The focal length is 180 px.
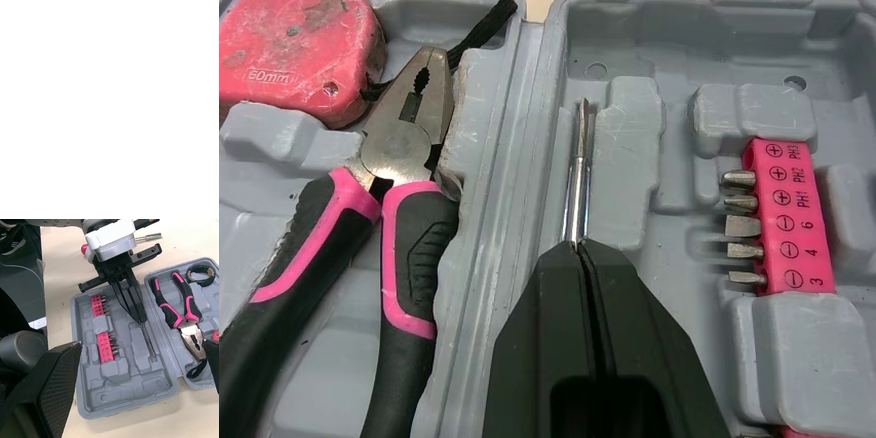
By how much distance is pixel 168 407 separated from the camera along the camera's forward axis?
208 mm

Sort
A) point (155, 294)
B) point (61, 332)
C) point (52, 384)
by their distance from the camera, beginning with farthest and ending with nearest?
point (61, 332)
point (155, 294)
point (52, 384)

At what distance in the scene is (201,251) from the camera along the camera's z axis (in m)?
0.350

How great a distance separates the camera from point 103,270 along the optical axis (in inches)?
9.31

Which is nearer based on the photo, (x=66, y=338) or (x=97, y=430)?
(x=97, y=430)

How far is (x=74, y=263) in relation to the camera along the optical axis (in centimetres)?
41.8

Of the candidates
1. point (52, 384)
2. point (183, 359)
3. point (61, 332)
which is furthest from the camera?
point (61, 332)

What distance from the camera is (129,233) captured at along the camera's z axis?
6.79 inches

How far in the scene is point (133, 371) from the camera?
0.231m

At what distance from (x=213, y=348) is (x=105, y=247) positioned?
139mm

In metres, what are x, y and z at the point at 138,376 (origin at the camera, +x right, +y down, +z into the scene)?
(0.037, 0.062, 0.228)

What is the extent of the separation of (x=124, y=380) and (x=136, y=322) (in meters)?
0.079

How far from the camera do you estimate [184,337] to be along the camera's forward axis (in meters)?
0.226

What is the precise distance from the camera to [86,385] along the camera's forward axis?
23.4 centimetres

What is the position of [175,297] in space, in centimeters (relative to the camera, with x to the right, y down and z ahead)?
(10.3, -4.8, 27.5)

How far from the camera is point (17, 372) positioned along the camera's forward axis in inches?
13.53

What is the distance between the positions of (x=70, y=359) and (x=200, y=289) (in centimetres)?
24.6

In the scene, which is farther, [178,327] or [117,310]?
[117,310]

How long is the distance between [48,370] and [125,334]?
204mm

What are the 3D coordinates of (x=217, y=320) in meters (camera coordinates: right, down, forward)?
(0.144, -0.011, 0.228)

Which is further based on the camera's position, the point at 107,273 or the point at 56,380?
the point at 107,273

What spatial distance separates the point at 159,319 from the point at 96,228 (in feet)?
0.457

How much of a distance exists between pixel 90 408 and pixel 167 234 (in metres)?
0.395
